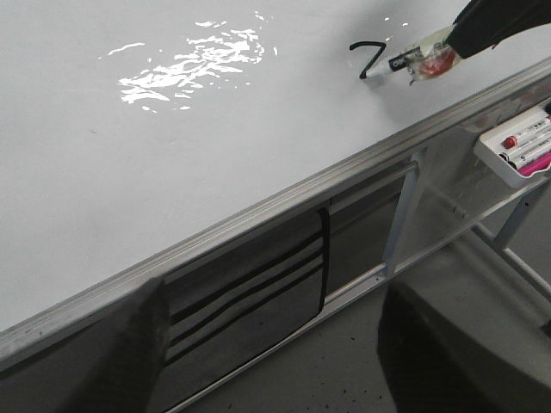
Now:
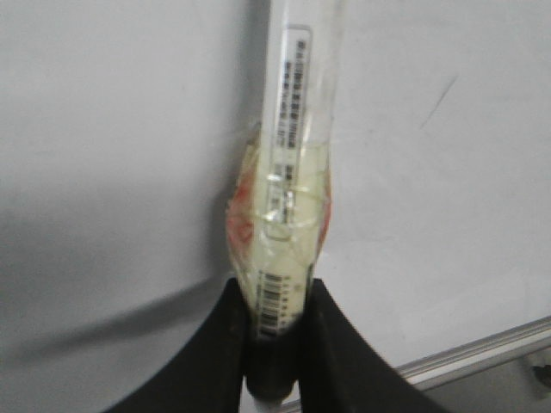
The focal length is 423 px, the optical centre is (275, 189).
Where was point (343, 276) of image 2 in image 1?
[158, 163]
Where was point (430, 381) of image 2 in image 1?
[252, 226]
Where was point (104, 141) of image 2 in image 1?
[21, 114]
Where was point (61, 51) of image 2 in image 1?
out of view
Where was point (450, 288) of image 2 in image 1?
[227, 163]
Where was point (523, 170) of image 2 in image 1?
[224, 93]
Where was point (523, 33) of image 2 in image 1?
[179, 36]
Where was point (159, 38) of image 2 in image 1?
[30, 73]
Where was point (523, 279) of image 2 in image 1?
[272, 152]
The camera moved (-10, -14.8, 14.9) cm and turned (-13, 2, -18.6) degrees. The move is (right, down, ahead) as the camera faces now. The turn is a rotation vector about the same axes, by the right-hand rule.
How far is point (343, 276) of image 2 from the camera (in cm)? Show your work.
Match in image 1: (158, 163)
Lens distortion: small
Without the rotation = (158, 163) rotated by (13, -2, 18.6) degrees = (167, 23)
Parallax in y = 23 - 276 = -253 px
Pixels from centre = 23 - 189 = -166 px
Depth = (focal length × move down - pixels from centre × move ahead) / parallax = (423 × (-14.8) - (-166) × 14.9) / (-253) = (-6260.4 - (-2473.4)) / (-253) = -3787 / (-253) = 15.0 cm
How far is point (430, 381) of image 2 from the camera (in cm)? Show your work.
Match in image 1: (252, 226)
Lens distortion: small
Without the rotation = (252, 226) rotated by (13, -2, 18.6) degrees = (242, 119)
Parallax in y = 119 - 381 = -262 px
Pixels from centre = 119 - 189 = -70 px
Depth = (focal length × move down - pixels from centre × move ahead) / parallax = (423 × (-14.8) - (-70) × 14.9) / (-262) = (-6260.4 - (-1043)) / (-262) = -5217.4 / (-262) = 19.9 cm
